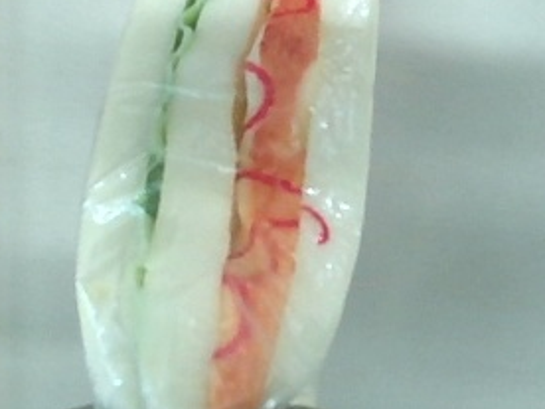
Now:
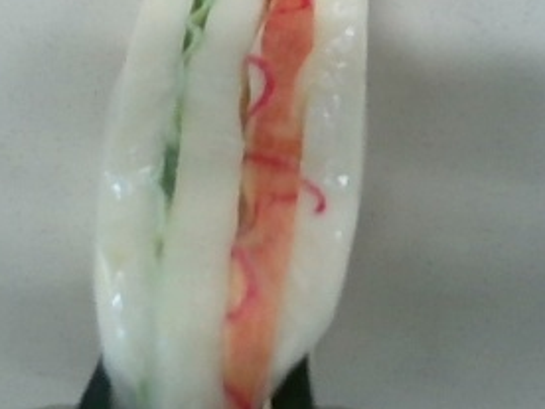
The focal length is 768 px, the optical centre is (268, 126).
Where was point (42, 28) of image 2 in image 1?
hidden
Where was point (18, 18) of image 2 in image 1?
hidden
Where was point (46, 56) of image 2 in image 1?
hidden
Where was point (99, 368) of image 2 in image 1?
on the gripper
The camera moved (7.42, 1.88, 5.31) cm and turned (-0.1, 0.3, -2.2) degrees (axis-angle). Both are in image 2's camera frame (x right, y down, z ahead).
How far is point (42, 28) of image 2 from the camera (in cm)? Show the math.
Same point in image 1: hidden, so can't triangulate
Depth by eye ≈ 20.7 cm
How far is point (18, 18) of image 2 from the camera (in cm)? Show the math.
Same point in image 1: hidden, so can't triangulate
Depth by eye ≈ 20.7 cm
